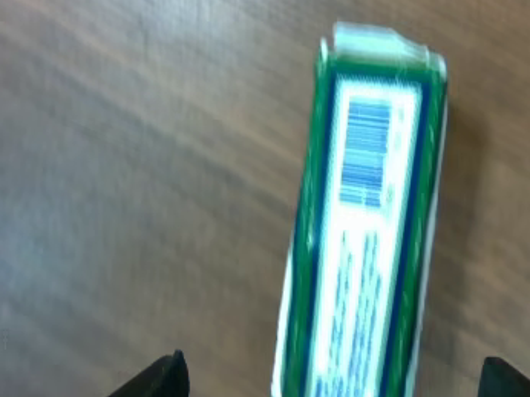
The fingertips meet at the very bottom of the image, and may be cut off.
What's the left-right separation from the fingertips to the black barcode near 369,114? A rough figure will do.
Right 8 millimetres
How much do I need to move up or down, in my own frame, to center the gripper on the black barcode near 369,114?
A. down 44 millimetres
B. up 44 millimetres
B.
Along the direction of approach, how far does the black barcode near 369,114 lie ahead of the tips?
A. 30 millimetres
B. 20 millimetres
C. 47 millimetres
D. 72 millimetres
A.
